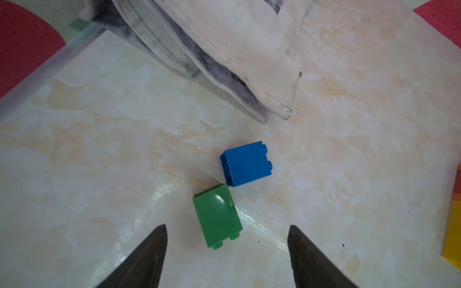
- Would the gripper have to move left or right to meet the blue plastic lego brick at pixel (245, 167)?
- Right!
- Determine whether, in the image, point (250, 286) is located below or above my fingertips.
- In the image, point (250, 286) is below the fingertips.
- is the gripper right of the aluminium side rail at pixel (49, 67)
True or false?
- true
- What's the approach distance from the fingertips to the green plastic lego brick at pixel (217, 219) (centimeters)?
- I'd say 3.1 centimeters.
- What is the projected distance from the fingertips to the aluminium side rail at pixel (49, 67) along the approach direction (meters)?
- Close to 0.119 meters.
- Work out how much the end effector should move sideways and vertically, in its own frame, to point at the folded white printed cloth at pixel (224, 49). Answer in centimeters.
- The sideways and vertical offset from the gripper's axis to the folded white printed cloth at pixel (224, 49) is 0.2 centimeters to the left and 9.2 centimeters up.
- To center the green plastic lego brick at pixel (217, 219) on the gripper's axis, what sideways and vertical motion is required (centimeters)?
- The in-plane displacement from the gripper axis to the green plastic lego brick at pixel (217, 219) amounts to 0.8 centimeters to the left and 2.8 centimeters down.
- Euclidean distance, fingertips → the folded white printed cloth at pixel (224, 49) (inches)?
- About 5.6 inches from the folded white printed cloth at pixel (224, 49).
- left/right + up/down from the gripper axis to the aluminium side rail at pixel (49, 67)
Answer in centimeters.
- The sideways and vertical offset from the gripper's axis to the aluminium side rail at pixel (49, 67) is 18.4 centimeters to the left and 7.7 centimeters up.
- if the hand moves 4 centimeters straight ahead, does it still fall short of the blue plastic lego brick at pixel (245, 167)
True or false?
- true
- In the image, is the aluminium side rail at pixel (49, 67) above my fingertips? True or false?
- True.
